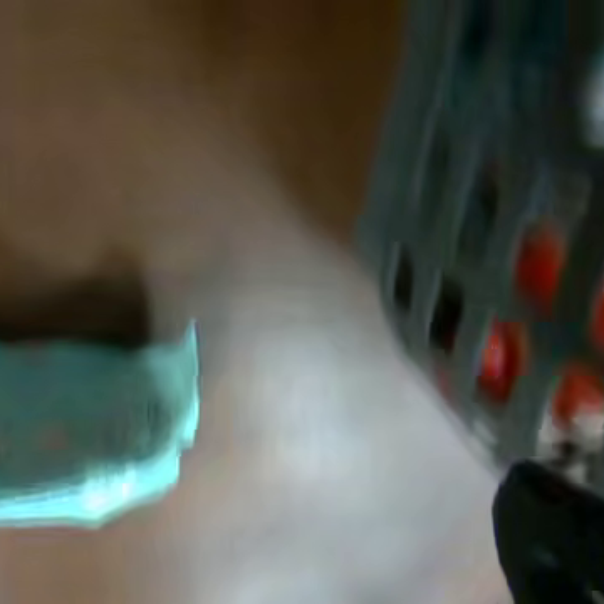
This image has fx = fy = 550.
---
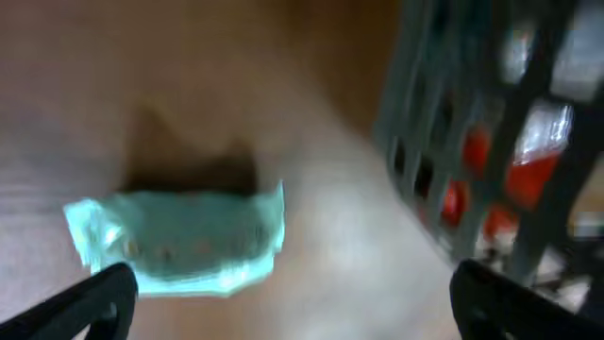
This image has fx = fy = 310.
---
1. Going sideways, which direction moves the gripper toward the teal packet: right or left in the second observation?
left
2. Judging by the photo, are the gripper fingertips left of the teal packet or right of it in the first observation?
right
